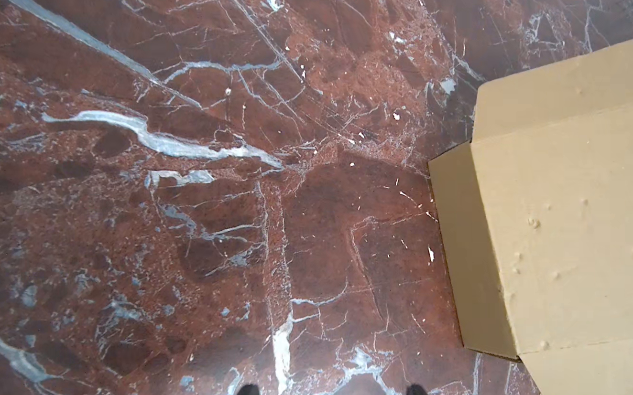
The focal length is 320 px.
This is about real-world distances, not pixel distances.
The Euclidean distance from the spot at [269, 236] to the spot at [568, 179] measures 19.2 cm.
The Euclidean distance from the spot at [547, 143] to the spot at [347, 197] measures 13.4 cm.
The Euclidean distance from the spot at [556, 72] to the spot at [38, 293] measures 33.8 cm.
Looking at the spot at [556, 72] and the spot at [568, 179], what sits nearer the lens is the spot at [568, 179].
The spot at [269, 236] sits 20.8 cm from the camera.
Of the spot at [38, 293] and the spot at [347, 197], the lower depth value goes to the spot at [38, 293].
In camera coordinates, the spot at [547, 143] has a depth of 20.2 cm.
